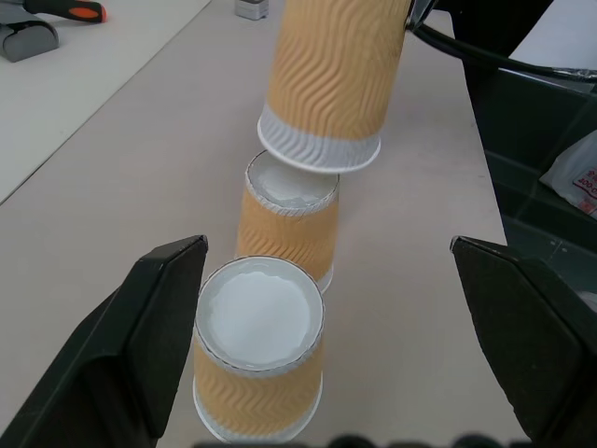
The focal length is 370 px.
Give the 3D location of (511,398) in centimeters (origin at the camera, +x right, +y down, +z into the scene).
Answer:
(4.5, 3.7, 7.7)

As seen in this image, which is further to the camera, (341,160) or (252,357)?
(341,160)

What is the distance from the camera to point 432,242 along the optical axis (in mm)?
295

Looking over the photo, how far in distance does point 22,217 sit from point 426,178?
33.9 cm

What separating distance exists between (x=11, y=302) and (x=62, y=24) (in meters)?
0.44

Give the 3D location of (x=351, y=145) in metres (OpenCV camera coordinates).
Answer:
(0.023, -0.037, 0.173)

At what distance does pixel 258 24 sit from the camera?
1.821 feet

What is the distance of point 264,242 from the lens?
20.5 cm

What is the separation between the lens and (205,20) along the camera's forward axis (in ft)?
1.80

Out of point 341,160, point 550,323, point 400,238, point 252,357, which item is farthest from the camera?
point 400,238

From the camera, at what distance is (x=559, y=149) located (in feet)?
3.33

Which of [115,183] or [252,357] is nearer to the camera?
[252,357]

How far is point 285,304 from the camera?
0.495 feet

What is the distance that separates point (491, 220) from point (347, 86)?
22.7 cm

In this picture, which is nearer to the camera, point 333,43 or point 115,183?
point 333,43

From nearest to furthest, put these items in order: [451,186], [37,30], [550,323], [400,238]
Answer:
[550,323] < [400,238] < [451,186] < [37,30]

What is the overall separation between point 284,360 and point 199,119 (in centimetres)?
30.5

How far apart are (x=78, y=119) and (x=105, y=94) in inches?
1.94

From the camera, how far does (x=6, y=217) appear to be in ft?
0.89

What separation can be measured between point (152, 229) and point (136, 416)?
22.7cm

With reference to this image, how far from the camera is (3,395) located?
0.631 feet

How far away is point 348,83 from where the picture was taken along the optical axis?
154mm

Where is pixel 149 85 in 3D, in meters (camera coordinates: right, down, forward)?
(-0.170, -0.156, 0.412)
